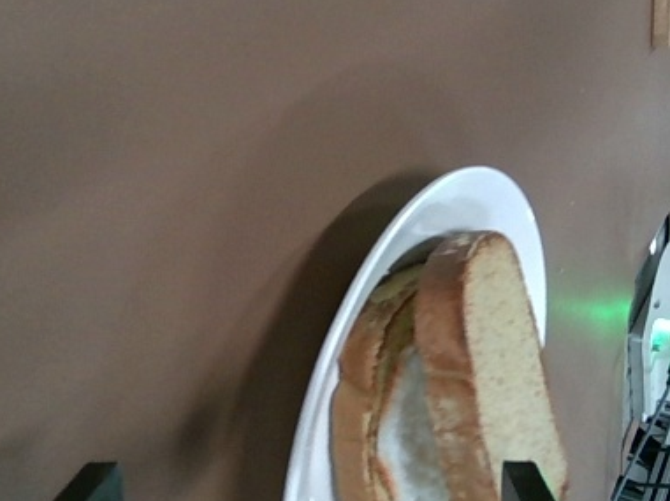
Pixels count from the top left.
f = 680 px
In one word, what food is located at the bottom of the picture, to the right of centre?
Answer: Bread
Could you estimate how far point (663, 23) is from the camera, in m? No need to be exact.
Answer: That's 0.62m.
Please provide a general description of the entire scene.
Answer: A white plate holding pieces of bread with golden-brown crusts rests on a plain brown surface, casting a dark shadow to its left. A green glow falls on the surface to the right, beside a partly visible white and black device. Dark gripper tips appear along the bottom edge.
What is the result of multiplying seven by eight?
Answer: Fifty-six
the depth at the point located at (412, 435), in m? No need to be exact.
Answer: That's 0.27m.
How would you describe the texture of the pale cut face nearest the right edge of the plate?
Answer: It has a fine, porous texture with many tiny holes.
